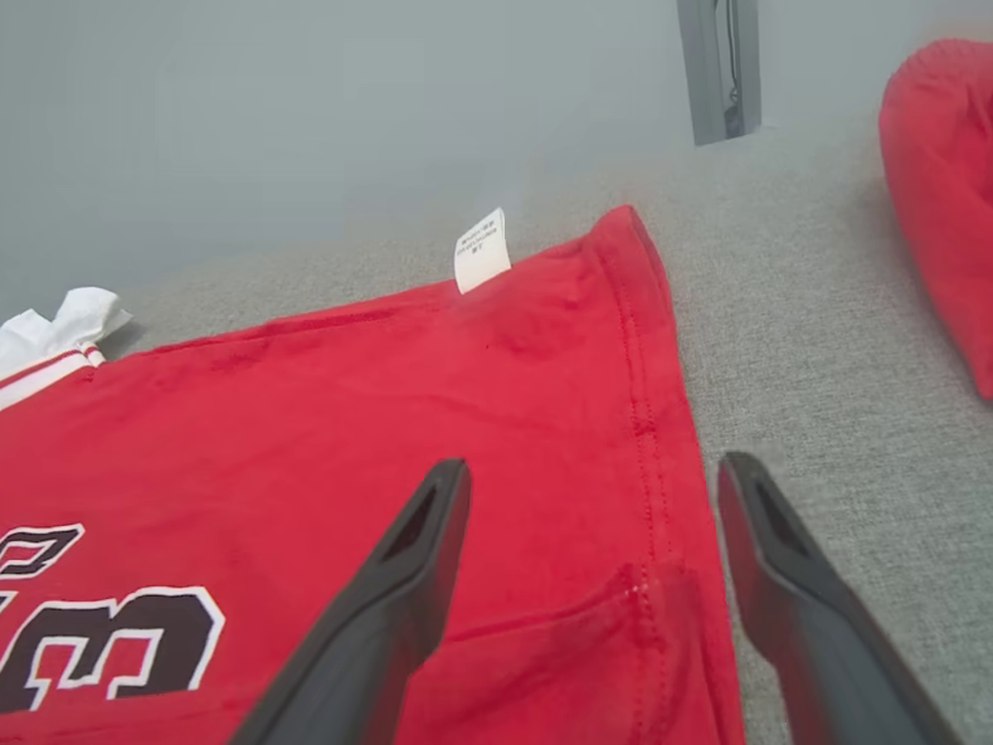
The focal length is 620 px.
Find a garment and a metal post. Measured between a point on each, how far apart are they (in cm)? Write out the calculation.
Garment: pixel (409, 419), depth ≈ 22.1 cm
Metal post: pixel (702, 30), depth ≈ 55.5 cm
Gap in the image plane ≈ 39.1 cm
Depth gap = 55.5 - 22.1 = 33.4 cm
Distance = √(gap in the image plane² + depth gap²) = √(39.1² + 33.4²) = 51.4 cm
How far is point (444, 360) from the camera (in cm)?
24.0
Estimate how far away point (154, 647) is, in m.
0.180
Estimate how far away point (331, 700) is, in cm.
6.6
